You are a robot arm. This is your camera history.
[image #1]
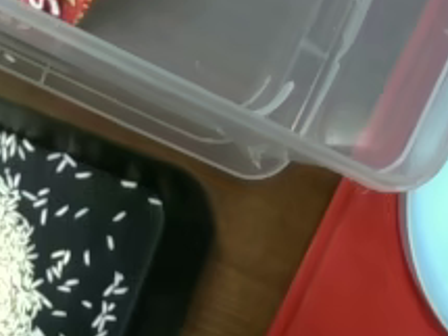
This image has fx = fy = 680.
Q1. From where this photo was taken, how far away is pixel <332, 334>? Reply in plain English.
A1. I'd estimate 33.6 centimetres.

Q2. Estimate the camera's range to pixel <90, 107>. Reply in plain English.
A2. Somewhere near 29.4 centimetres.

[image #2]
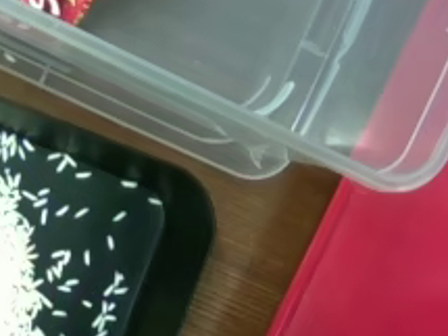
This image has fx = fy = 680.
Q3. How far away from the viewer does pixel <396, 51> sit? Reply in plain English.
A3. About 34.1 centimetres from the camera.

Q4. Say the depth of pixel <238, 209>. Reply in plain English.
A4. Close to 32.1 centimetres.

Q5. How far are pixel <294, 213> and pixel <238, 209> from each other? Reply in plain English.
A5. Close to 2.9 centimetres.

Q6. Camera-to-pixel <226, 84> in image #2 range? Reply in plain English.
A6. About 31.5 centimetres from the camera.

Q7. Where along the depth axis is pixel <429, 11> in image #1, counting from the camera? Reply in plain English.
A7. Depth: 34.4 centimetres.

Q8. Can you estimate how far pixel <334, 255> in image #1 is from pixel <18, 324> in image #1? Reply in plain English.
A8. That's roughly 15.4 centimetres.

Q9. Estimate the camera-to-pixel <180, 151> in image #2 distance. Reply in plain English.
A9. The depth is 30.9 centimetres.

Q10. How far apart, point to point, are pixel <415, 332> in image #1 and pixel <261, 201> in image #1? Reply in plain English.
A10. About 10.7 centimetres apart.

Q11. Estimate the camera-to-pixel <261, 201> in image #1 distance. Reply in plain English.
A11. It's roughly 32.5 centimetres from the lens.

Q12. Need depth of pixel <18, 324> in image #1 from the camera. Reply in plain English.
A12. 28.3 centimetres or so.

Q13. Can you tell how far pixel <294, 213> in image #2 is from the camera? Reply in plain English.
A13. About 33.1 centimetres.

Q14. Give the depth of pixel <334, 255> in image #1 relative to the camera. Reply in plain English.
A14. I'd estimate 33.5 centimetres.

